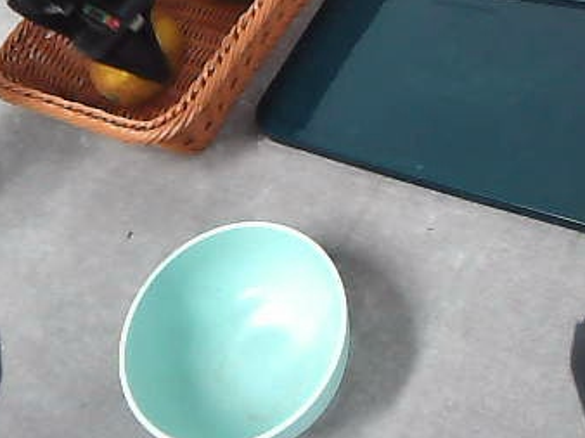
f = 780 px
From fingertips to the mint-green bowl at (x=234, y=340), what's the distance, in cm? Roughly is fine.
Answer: I estimate 32 cm.
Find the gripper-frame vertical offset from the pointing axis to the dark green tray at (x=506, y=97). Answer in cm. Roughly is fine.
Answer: The up/down move of the end effector in its own frame that lines it up with the dark green tray at (x=506, y=97) is 6 cm down.
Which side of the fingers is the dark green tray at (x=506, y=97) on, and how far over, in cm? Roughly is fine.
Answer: Something like 13 cm right.
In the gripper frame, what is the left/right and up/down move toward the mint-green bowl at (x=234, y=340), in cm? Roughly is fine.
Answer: The sideways and vertical offset from the gripper's axis to the mint-green bowl at (x=234, y=340) is 3 cm left and 18 cm down.
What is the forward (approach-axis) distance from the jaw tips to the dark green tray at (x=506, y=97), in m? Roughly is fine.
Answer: The dark green tray at (x=506, y=97) is 0.35 m ahead.
